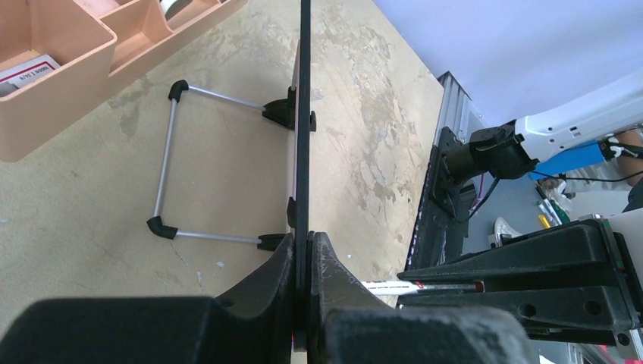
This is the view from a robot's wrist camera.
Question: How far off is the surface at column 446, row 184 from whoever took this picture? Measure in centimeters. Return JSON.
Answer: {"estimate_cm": 59}

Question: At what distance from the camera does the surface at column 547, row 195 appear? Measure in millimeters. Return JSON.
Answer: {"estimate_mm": 914}

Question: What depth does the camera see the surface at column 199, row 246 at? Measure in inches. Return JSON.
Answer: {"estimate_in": 12}

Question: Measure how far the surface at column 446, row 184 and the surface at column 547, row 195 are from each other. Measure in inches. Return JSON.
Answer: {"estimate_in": 21}

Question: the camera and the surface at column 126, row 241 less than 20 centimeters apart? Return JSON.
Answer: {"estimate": false}

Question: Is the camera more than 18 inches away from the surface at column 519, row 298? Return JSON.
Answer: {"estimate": false}

